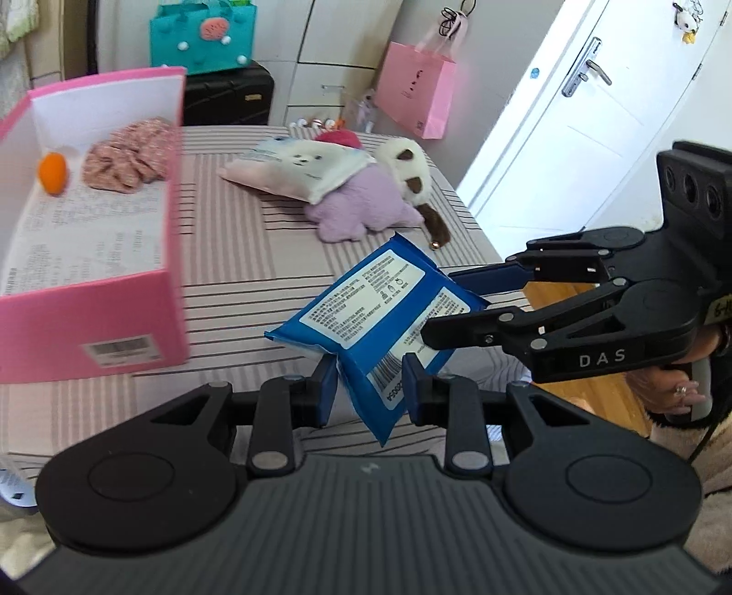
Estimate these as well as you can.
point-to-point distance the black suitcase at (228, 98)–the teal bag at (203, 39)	20.1 centimeters.
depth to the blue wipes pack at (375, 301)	18.7 centimeters.
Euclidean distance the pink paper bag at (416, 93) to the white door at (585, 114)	55.4 centimeters.
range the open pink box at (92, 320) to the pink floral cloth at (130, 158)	22.7 centimeters.
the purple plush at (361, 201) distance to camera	33.3 centimeters.
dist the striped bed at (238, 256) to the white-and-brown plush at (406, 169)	20.0 centimeters.
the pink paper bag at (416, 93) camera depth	93.1 centimeters.
